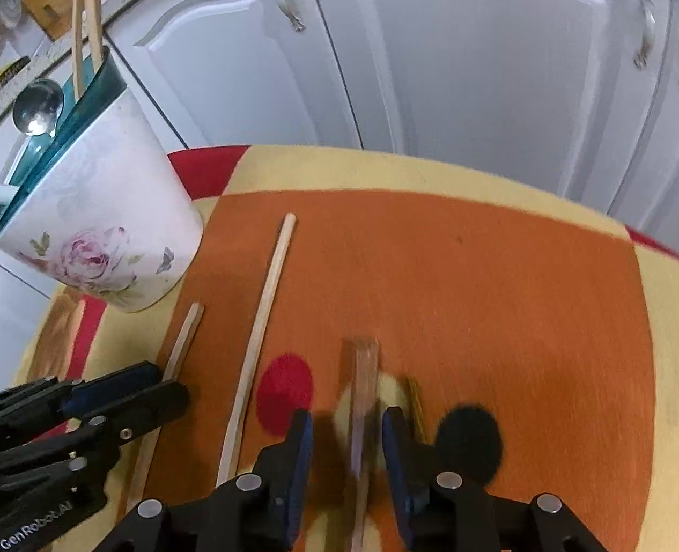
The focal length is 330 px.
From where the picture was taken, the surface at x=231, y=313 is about 16 cm away.
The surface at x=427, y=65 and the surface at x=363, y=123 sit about 16 cm from each other.
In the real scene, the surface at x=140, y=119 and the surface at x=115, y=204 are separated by 5 cm, point to point.
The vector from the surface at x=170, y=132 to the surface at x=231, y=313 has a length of 71 cm.
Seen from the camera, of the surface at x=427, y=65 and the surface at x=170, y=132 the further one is the surface at x=170, y=132.
